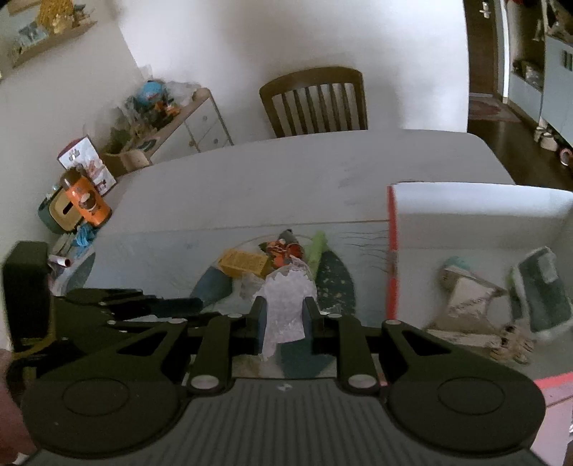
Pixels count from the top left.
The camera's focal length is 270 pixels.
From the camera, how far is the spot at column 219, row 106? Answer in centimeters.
124.7
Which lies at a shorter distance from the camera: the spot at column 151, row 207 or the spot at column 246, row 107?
spot at column 151, row 207
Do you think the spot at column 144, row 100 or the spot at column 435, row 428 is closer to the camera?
spot at column 435, row 428
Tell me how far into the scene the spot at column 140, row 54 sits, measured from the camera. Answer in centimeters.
101.8
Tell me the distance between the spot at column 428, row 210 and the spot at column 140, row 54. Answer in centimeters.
151.5
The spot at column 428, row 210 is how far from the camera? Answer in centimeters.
28.1
